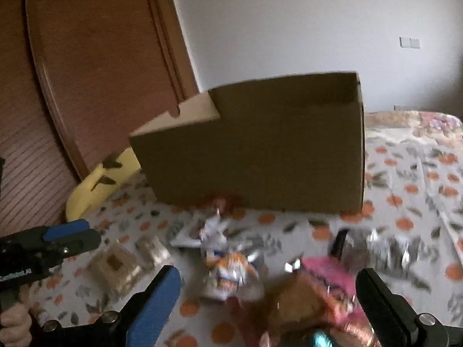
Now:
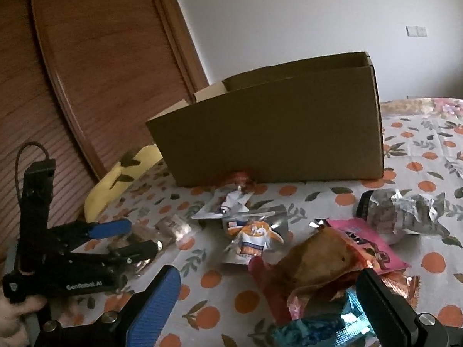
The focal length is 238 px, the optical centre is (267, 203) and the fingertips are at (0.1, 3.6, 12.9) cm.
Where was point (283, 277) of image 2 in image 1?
[257, 316]
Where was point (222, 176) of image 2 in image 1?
[202, 196]
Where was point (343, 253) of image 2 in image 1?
[313, 301]
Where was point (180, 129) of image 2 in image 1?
[162, 147]
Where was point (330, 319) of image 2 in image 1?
out of view
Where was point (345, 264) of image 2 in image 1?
[314, 312]
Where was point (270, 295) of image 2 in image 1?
[244, 330]
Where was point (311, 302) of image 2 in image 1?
[282, 342]
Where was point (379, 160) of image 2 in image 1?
[358, 196]
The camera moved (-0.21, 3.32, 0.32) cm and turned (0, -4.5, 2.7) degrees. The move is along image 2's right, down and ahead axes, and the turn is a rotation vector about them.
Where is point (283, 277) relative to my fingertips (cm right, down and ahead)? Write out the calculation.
Match in image 1: (257, 316)
Lens distortion: too large to triangulate
Depth by eye ≈ 15.7 cm
Right of the camera ≈ 1.1 cm
Down from the camera ≈ 5.1 cm
From the fingertips = (right, down, depth) − fingertips = (1.1, 5.1, 15.7) − (0.1, 3.6, 12.9) = (1.0, 1.5, 2.8) cm
Between the fingers? no
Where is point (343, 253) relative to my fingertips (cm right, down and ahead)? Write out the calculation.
Match in image 1: (313, 301)
Lens distortion: too large to triangulate
Depth by eye ≈ 14.4 cm
Right of the camera ≈ 4.8 cm
Down from the camera ≈ 3.2 cm
From the fingertips = (right, down, depth) − fingertips = (4.8, 3.2, 14.4) − (0.1, 3.6, 12.9) = (4.7, -0.4, 1.5) cm
Between the fingers? no
